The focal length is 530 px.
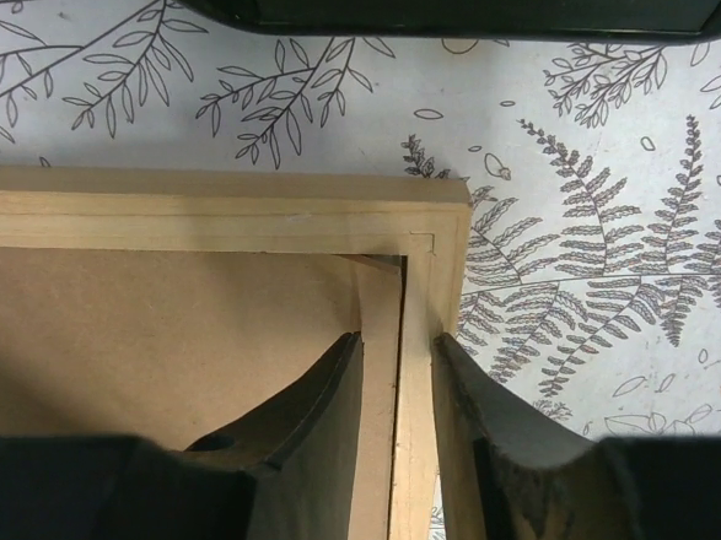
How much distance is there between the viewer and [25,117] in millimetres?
132

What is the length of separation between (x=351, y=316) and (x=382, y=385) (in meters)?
0.03

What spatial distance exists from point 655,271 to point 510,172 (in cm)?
5.8

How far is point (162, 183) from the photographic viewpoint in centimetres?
13.2

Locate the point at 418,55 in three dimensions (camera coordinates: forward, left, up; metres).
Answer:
(0.122, -0.013, 0.049)

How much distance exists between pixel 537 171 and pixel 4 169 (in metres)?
0.13

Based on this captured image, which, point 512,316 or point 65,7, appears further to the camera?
point 512,316

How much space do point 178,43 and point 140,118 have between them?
0.82 inches

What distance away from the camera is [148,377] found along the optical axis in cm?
16.5

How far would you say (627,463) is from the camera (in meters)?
0.03

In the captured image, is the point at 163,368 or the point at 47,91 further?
the point at 163,368

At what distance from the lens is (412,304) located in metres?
0.14

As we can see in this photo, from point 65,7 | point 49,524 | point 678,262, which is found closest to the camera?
point 49,524

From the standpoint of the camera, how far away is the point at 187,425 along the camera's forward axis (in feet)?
0.58

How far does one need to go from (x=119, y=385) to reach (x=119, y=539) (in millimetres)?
149

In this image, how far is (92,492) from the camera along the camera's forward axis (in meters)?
0.03

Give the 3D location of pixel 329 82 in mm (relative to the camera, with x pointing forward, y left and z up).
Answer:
(126, 7, 44)

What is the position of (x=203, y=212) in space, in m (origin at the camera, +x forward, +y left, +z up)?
(0.128, 0.037, 0.013)

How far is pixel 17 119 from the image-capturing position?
0.433 feet

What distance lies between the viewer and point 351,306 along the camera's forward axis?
150 millimetres

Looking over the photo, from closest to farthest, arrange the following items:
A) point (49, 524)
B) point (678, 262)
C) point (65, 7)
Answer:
1. point (49, 524)
2. point (65, 7)
3. point (678, 262)
